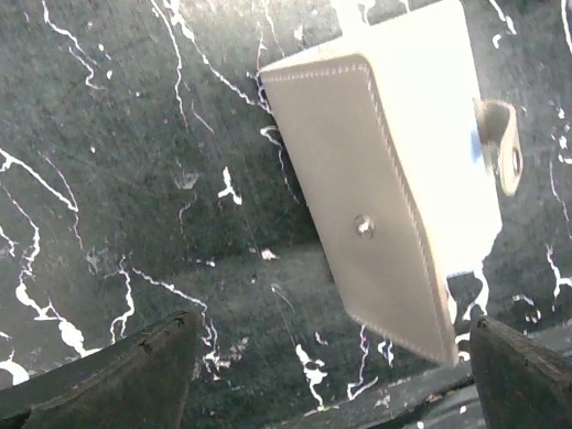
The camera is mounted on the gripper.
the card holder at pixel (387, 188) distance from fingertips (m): 0.05
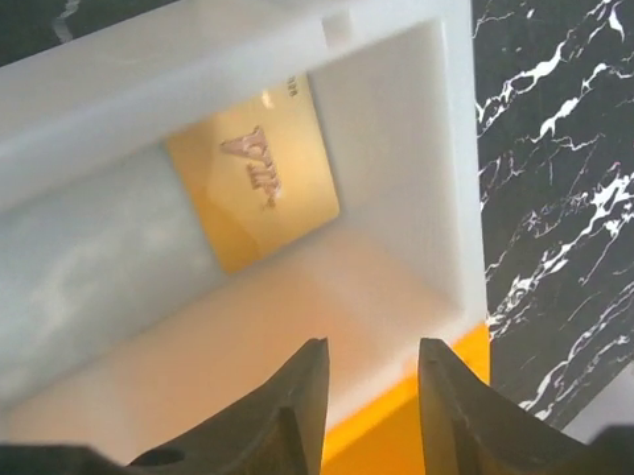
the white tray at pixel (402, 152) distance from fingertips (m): 0.06
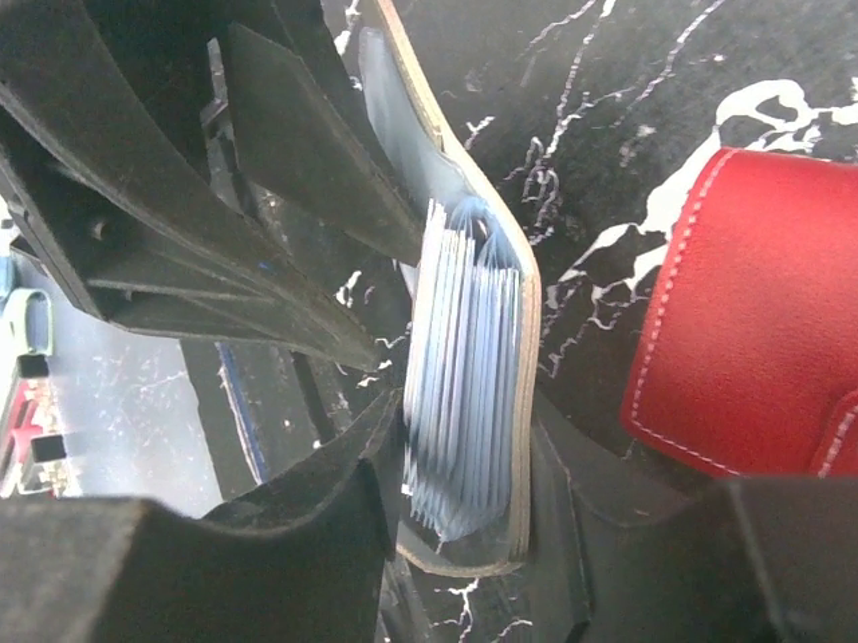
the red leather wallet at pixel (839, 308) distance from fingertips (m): 0.09
